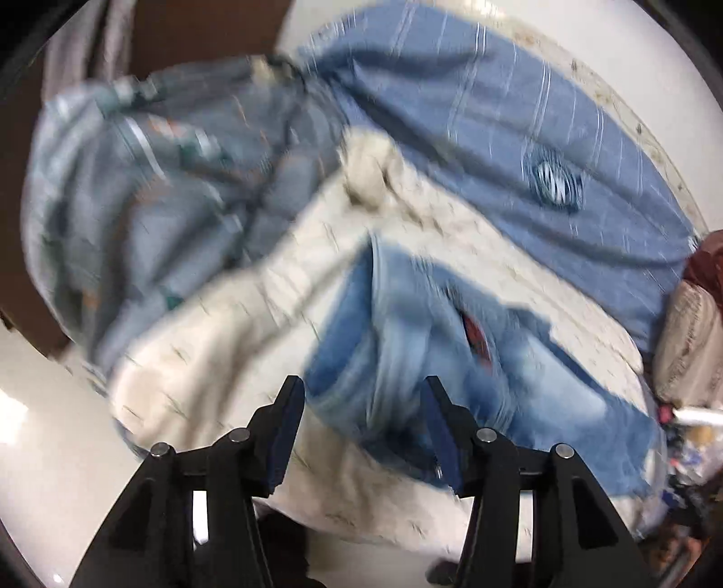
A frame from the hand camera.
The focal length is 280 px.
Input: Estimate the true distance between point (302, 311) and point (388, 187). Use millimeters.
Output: Straight line: 252 millimeters.
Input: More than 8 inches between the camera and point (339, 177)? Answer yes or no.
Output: yes
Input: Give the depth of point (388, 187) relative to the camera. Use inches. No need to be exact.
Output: About 15 inches from the camera.
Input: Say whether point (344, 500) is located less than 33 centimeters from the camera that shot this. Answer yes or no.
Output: yes
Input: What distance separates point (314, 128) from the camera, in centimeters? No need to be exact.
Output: 37 centimeters or so.
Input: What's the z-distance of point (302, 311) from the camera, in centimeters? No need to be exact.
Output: The depth is 25 centimeters.
